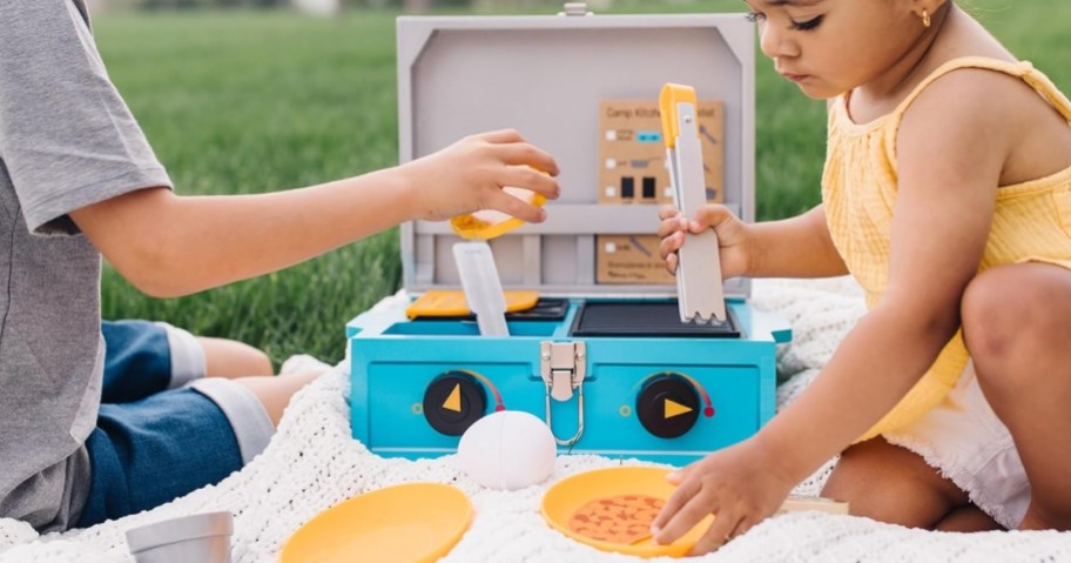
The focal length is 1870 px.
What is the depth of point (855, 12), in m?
1.149
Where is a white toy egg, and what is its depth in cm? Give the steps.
Position in the image: (507, 450)
Edge pixels: (458, 453), (557, 448)
Size in the image = √((557 − 458)² + (453 − 448)²) = 99 px
Physical size ≈ 6.3 cm
Depth = focal length × physical size / size in the image = 1870 × 6.3 / 99 = 119.0 cm
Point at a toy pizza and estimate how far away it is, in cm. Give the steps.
Position in the image: (617, 518)
Edge pixels: (568, 525), (661, 508)
Size in the image = √((661 − 568)² + (525 − 508)²) = 95 px
Physical size ≈ 5.8 cm
Depth = focal length × physical size / size in the image = 1870 × 5.8 / 95 = 114.2 cm
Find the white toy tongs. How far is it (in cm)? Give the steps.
Position in the image: (689, 203)
Edge pixels: (673, 84), (706, 321)
Size in the image = √((706 − 673)² + (321 − 84)²) = 239 px
Physical size ≈ 16.4 cm
Depth = focal length × physical size / size in the image = 1870 × 16.4 / 239 = 128.3 cm
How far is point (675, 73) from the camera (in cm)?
154.3
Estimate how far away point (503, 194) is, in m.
1.211
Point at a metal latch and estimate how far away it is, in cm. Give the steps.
Position in the image: (564, 379)
Edge pixels: (560, 342), (568, 444)
Size in the image = √((568 − 560)² + (444 − 342)²) = 102 px
Physical size ≈ 7.0 cm
Depth = focal length × physical size / size in the image = 1870 × 7.0 / 102 = 128.3 cm
